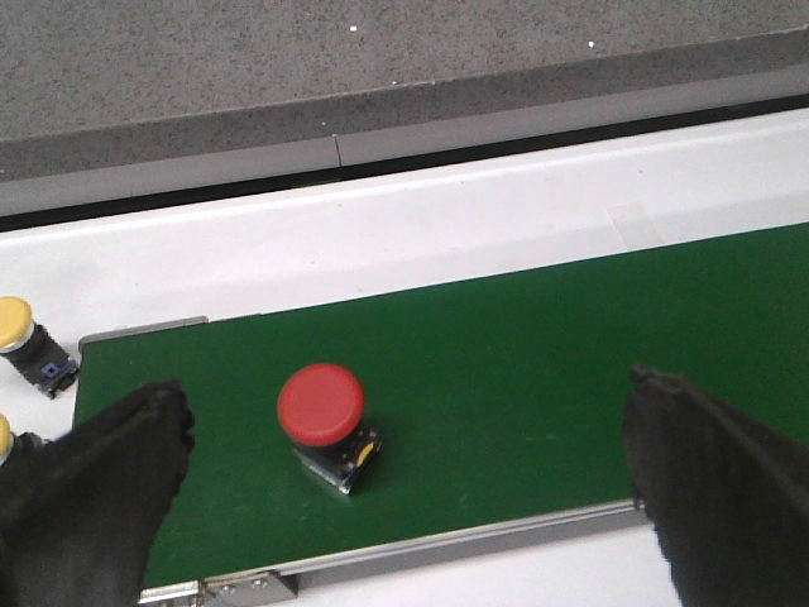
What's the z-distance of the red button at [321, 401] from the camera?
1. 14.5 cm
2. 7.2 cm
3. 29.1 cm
3

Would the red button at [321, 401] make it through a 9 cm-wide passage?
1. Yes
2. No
1

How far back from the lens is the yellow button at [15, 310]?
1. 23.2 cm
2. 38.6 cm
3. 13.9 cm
2

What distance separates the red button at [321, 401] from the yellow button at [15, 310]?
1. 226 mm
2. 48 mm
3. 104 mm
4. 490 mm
1

